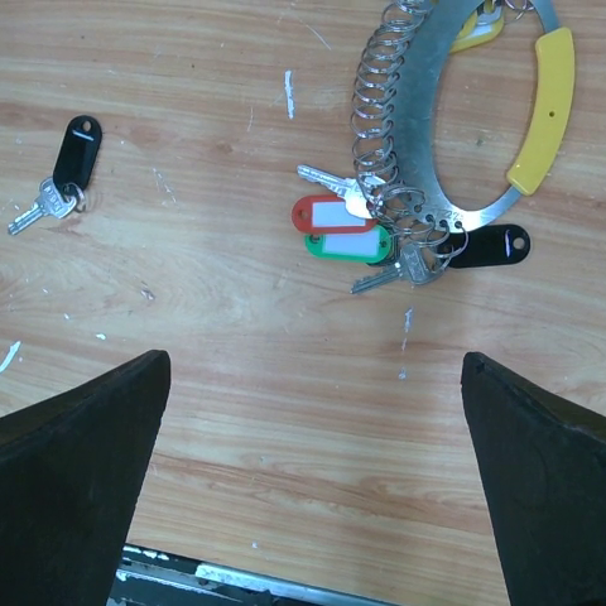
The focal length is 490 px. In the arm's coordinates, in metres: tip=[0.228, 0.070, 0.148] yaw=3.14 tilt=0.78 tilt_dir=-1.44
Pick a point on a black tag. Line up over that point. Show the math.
Black tag: at (72, 155)
Spot straight below the gripper: (353, 310)
Offset right in the picture ≈ -0.169 m
Offset up in the picture ≈ 0.092 m
Picture right, in the arm's axes = (cos(yaw), sin(yaw)) = (cos(3.14), sin(3.14)) = (-1.000, 0.002)
Picture up, in the arm's axes = (-sin(yaw), cos(yaw)) = (-0.002, -1.000)
Move = offset right × picture right + offset up × picture up = -0.169 × (-1.000, 0.002) + 0.092 × (-0.002, -1.000) = (0.169, -0.092) m
New position = tip + move = (0.228, 0.070) + (0.169, -0.092) = (0.397, -0.022) m
Distance to move = √(0.169² + (-0.092)²) = 0.192 m
Lined up before the move (within 0.02 m)? 0.192 ≥ 0.02, so no
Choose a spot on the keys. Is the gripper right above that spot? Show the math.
Keys: at (364, 235)
Spot straight below the gripper: (353, 310)
Offset right in the picture ≈ 0.007 m
Offset up in the picture ≈ 0.043 m
Picture right, in the arm's axes = (cos(yaw), sin(yaw)) = (cos(3.14), sin(3.14)) = (-1.000, 0.002)
Picture up, in the arm's axes = (-sin(yaw), cos(yaw)) = (-0.002, -1.000)
Move = offset right × picture right + offset up × picture up = 0.007 × (-1.000, 0.002) + 0.043 × (-0.002, -1.000) = (-0.007, -0.043) m
New position = tip + move = (0.228, 0.070) + (-0.007, -0.043) = (0.221, 0.027) m
Distance to move = √((-0.007)² + (-0.043)²) = 0.044 m
Lined up (within 0.02 m)? 0.044 ≥ 0.02, so no
